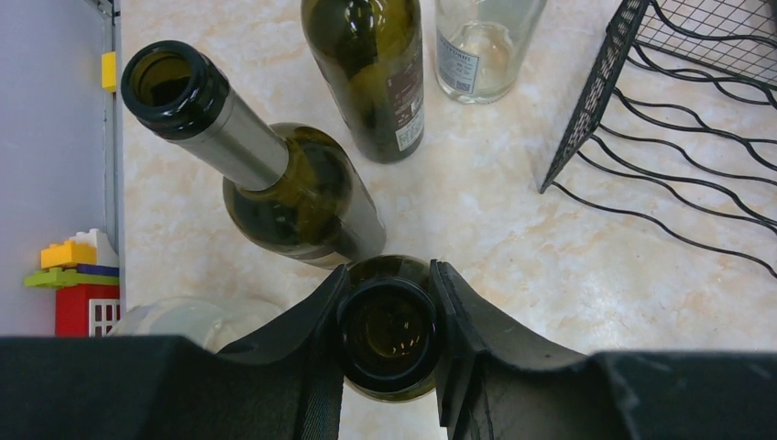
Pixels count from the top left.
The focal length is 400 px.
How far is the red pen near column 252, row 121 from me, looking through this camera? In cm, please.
I can't tell, because I don't see any red pen.
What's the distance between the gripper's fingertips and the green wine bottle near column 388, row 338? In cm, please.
3.7 centimetres
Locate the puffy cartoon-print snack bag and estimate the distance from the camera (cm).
No puffy cartoon-print snack bag in view, so I can't say.
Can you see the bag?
No
